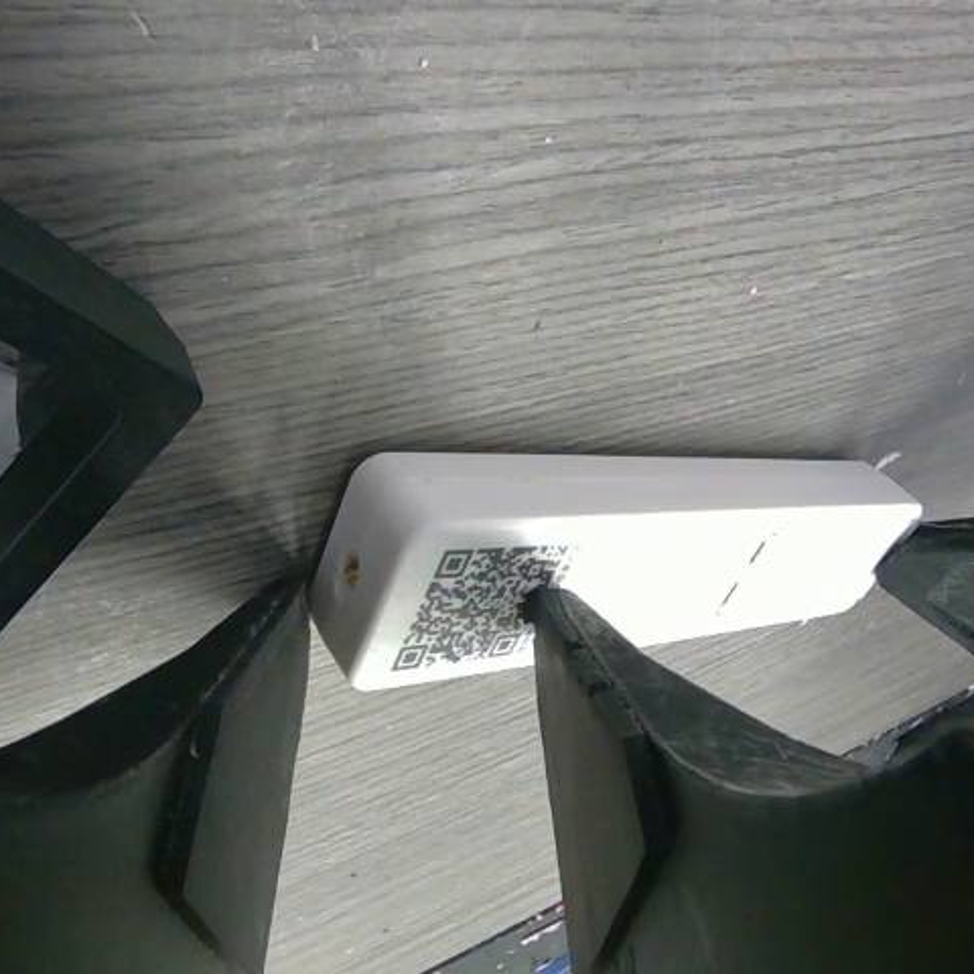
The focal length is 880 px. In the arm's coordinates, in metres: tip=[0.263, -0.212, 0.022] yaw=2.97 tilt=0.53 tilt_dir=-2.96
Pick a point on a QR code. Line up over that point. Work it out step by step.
QR code: at (471, 628)
Spot straight below the gripper: (413, 597)
Gap right in the image ≈ 0.005 m
Gap up in the image ≈ 0.001 m
Image right, in the arm's axes = (cos(yaw), sin(yaw)) = (cos(2.97), sin(2.97)) = (-0.985, 0.171)
Image up, in the arm's axes = (-sin(yaw), cos(yaw)) = (-0.171, -0.985)
Move = gap right · image right + gap up · image up = 0.005 · (-0.985, 0.171) + 0.001 · (-0.171, -0.985) = (-0.005, 0.000) m
New position = tip + move = (0.263, -0.212) + (-0.005, 0.000) = (0.258, -0.212) m
Length of the move = √((-0.005)² + 0.000²) = 0.005 m
Lined up before the move (within 0.02 m)? 0.005 < 0.02, so yes
